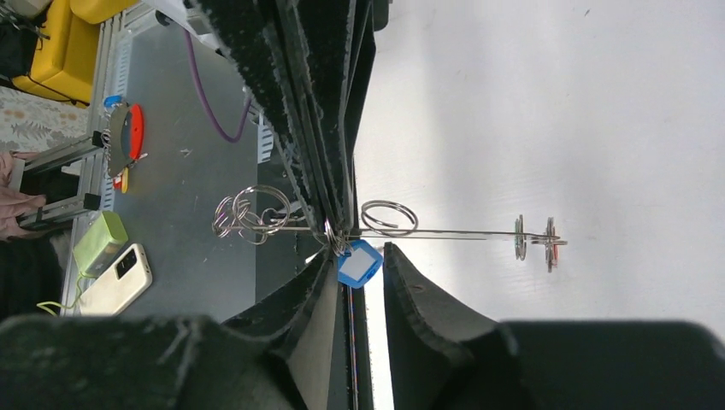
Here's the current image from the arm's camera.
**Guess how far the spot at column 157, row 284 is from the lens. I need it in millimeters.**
564 mm

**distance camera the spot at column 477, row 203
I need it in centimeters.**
38.0 cm

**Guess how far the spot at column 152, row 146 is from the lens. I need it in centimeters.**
64.4 cm

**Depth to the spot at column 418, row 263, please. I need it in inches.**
15.5 in

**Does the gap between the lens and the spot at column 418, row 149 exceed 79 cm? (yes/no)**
no

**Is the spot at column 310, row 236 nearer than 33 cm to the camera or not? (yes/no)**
no

